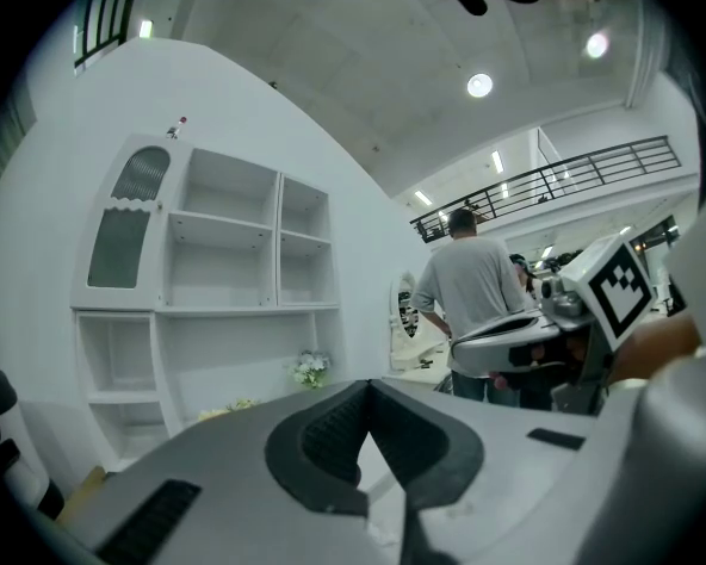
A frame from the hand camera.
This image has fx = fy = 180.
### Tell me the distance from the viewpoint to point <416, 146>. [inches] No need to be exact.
Close to 159 in.

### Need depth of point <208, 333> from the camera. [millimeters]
About 648 mm from the camera.

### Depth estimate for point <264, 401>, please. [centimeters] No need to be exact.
Maybe 72 cm.

